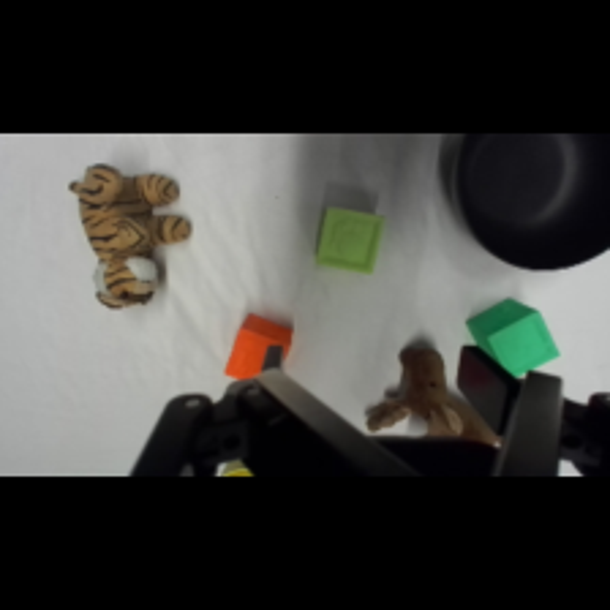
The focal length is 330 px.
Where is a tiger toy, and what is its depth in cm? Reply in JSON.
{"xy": [126, 232], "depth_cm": 28.4}
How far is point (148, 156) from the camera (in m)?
0.34
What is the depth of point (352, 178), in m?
0.34
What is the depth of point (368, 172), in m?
0.34
